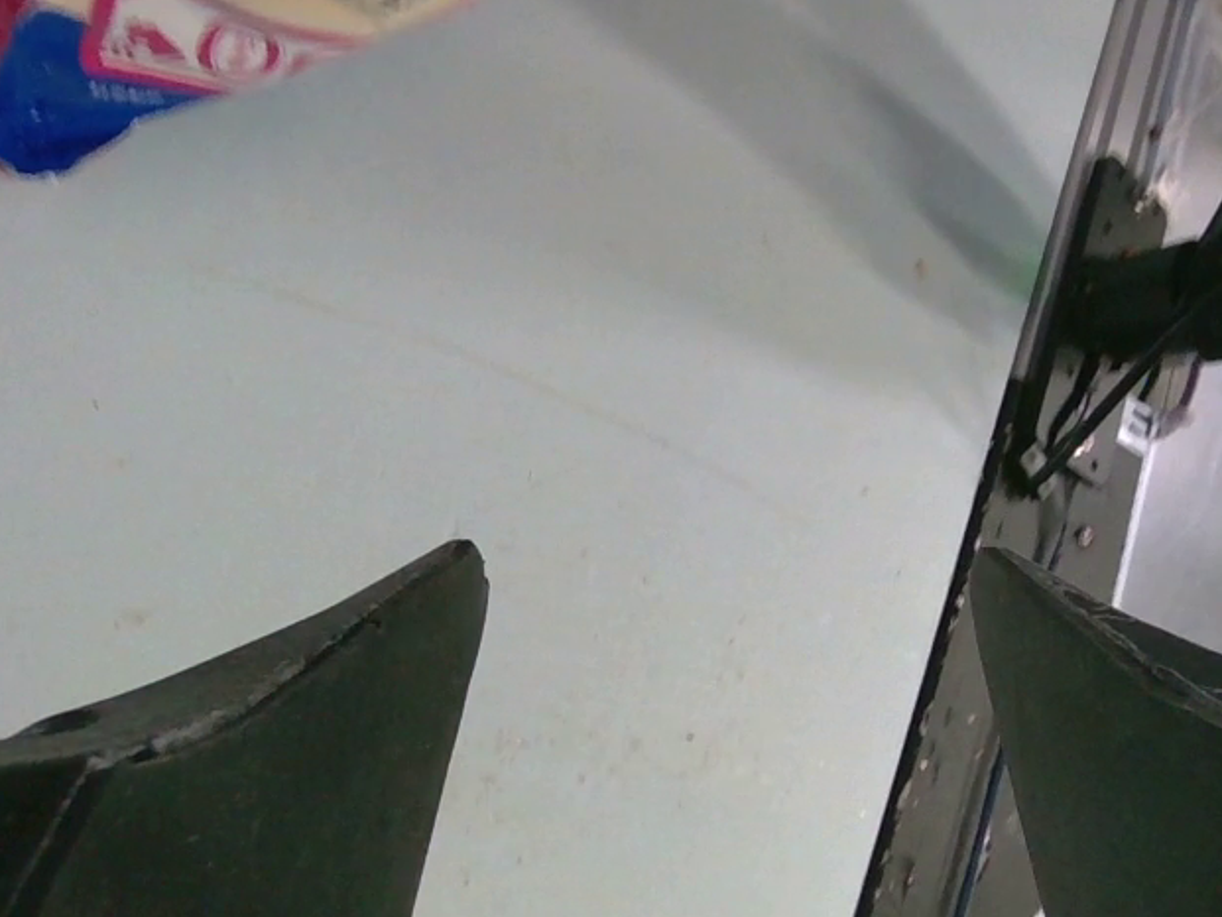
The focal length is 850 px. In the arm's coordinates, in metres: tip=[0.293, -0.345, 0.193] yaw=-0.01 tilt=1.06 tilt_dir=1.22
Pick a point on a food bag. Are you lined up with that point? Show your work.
Food bag: at (36, 65)
Going straight down, the gripper lands at: (465, 550)
Gap right in the image ≈ -0.123 m
Gap up in the image ≈ 0.124 m
Image right, in the arm's axes = (cos(yaw), sin(yaw)) = (cos(-0.01), sin(-0.01)) = (1.000, -0.010)
Image up, in the arm's axes = (-sin(yaw), cos(yaw)) = (0.010, 1.000)
Move = gap right × image right + gap up × image up = -0.123 × (1.000, -0.010) + 0.124 × (0.010, 1.000) = (-0.122, 0.125) m
New position = tip + move = (0.293, -0.345) + (-0.122, 0.125) = (0.171, -0.220) m
Distance to move = √((-0.122)² + 0.125²) = 0.175 m
Lined up (within 0.02 m)? 0.175 ≥ 0.02, so no
